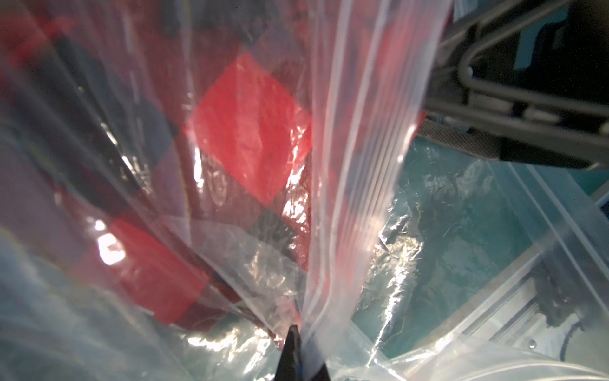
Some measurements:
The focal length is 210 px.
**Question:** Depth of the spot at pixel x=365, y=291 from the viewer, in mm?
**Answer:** That's 151 mm.

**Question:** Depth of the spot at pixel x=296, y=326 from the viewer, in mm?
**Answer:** That's 86 mm.

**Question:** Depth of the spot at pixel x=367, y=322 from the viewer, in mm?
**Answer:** That's 156 mm.

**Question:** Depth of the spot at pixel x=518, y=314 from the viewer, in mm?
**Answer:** That's 207 mm.

